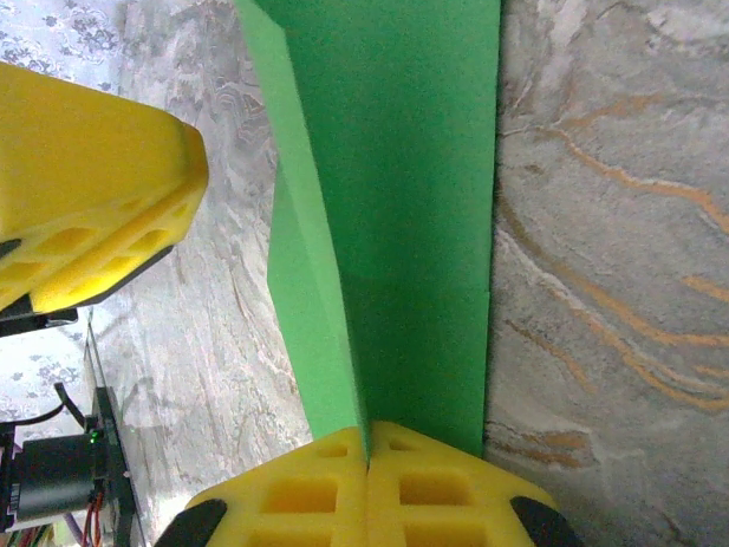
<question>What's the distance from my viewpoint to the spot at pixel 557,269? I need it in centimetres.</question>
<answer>7.5</answer>
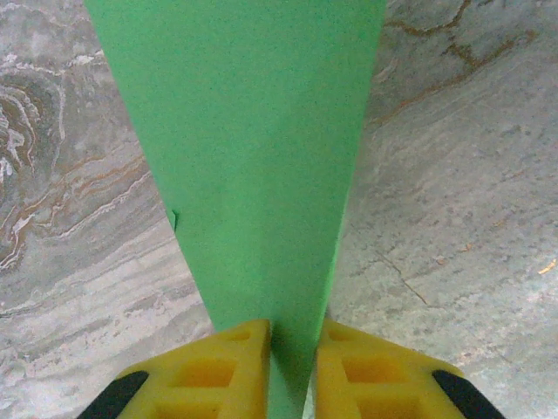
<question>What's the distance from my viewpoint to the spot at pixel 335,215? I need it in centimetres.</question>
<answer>10.0</answer>
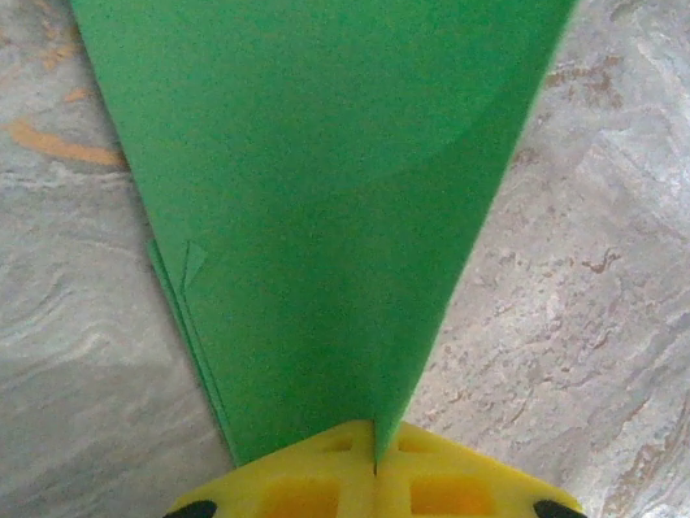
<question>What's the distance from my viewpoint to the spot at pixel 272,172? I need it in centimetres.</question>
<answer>9.1</answer>
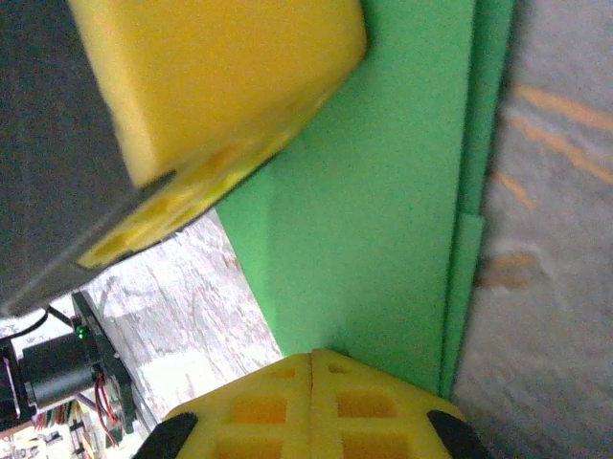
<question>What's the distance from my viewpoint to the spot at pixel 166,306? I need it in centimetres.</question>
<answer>19.4</answer>
